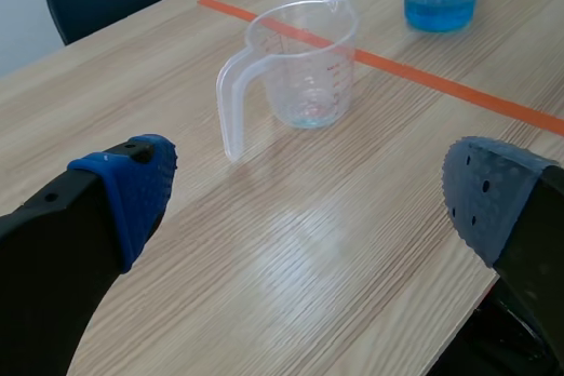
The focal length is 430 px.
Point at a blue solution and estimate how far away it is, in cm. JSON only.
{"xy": [440, 4], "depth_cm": 45.1}
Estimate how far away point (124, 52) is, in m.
0.562
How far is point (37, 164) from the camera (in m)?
0.415
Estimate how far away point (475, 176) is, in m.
0.101
